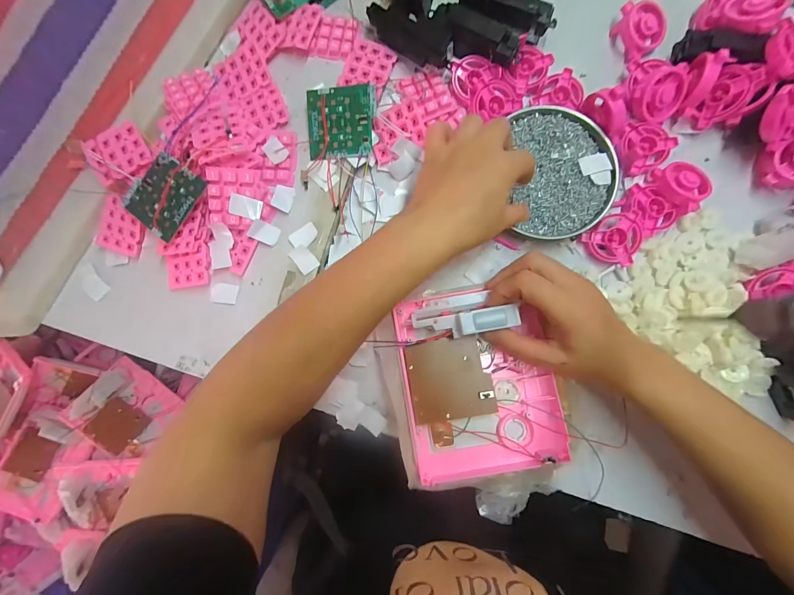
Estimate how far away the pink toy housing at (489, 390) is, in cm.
30.4
